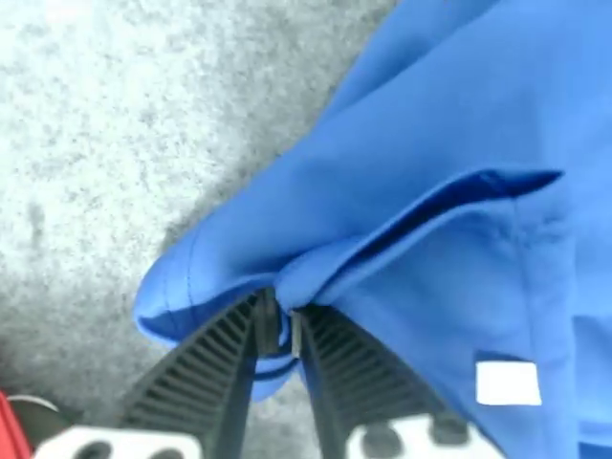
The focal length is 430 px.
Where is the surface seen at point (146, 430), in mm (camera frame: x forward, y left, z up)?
(78, 28, -36)

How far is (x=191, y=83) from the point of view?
0.412 feet

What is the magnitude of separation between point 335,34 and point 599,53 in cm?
7.1

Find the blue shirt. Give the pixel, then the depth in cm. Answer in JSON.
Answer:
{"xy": [430, 192], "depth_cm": 12.4}

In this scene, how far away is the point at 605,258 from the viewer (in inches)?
5.09

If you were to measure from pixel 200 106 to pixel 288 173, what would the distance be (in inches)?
1.30

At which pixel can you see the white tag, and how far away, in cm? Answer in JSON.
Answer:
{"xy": [507, 382], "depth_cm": 14.2}

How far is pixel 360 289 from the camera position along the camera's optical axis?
136 millimetres

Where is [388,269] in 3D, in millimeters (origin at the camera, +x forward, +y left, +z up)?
(134, -26, -12)

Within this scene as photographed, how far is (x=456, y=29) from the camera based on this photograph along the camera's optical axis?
0.376ft

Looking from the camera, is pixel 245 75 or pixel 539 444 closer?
pixel 245 75

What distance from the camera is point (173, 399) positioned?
86 mm

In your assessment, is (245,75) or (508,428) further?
(508,428)

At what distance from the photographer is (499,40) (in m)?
0.114

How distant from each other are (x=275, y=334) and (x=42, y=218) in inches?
3.29

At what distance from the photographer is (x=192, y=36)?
12.2 centimetres

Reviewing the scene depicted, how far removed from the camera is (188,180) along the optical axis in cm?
13.4

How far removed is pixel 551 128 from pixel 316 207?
0.069m
